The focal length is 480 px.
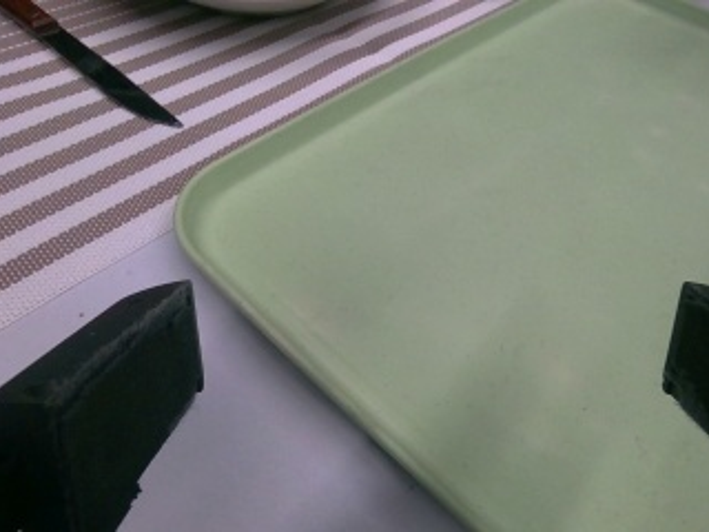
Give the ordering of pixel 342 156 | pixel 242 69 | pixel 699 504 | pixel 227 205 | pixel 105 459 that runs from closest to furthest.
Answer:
pixel 105 459 → pixel 699 504 → pixel 227 205 → pixel 342 156 → pixel 242 69

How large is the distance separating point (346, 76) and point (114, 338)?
232 millimetres

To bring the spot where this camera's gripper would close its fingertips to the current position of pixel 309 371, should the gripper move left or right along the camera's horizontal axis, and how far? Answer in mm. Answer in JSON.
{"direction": "left", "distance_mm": 32}

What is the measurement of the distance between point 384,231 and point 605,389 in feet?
0.33

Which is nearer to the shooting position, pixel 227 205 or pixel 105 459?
pixel 105 459

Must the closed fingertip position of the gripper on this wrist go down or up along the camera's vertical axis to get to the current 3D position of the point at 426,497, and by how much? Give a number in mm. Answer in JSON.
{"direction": "down", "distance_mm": 61}

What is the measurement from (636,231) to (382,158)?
0.390 ft

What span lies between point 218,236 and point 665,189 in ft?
0.68

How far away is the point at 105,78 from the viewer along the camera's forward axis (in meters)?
0.25

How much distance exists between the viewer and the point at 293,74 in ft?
0.87

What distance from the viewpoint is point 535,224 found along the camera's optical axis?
20.3 centimetres

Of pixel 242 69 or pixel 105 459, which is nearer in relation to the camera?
pixel 105 459

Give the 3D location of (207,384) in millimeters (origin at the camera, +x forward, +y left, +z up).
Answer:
(159, 47, -38)

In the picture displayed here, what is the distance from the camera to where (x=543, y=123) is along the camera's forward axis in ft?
0.81

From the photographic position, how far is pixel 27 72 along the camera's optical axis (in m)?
0.25

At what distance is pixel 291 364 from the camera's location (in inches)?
6.48

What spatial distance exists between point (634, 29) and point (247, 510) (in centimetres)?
36.9

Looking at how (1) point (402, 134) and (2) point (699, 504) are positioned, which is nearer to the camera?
(2) point (699, 504)

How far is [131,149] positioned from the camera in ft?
0.73

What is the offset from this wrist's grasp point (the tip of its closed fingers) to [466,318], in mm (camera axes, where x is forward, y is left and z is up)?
(62, -23, -12)

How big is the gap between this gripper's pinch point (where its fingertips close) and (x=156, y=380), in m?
0.06

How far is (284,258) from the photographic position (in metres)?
0.19

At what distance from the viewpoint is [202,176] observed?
0.20 m

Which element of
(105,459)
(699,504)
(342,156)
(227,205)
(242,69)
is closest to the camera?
(105,459)

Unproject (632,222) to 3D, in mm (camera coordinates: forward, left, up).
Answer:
(207, -125, 20)

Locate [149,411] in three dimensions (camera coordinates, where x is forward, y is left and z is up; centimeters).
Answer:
(7.2, 3.0, -2.1)

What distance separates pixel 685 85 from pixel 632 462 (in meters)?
0.25
